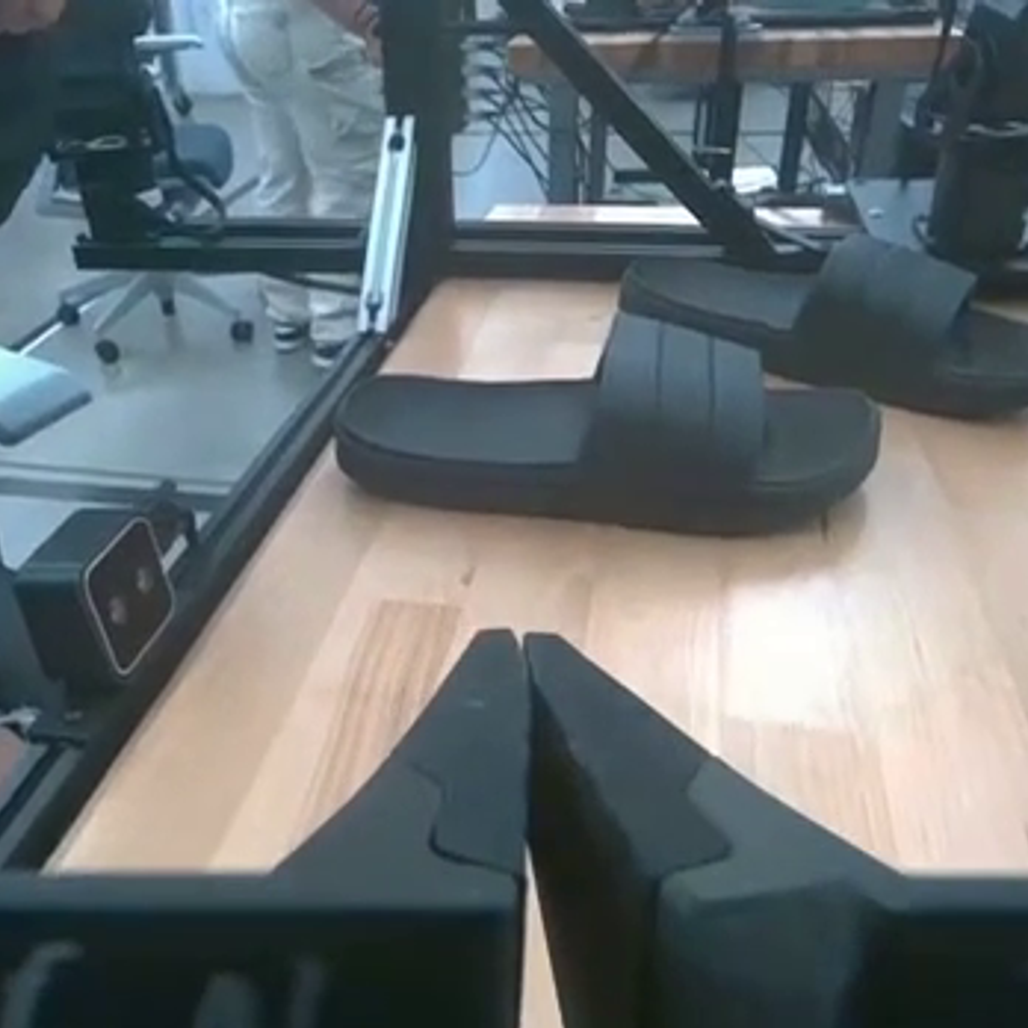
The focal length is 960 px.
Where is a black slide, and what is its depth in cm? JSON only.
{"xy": [663, 447], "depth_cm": 38.2}
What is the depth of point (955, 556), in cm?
37.7
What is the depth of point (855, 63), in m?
1.648
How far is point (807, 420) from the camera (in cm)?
41.5
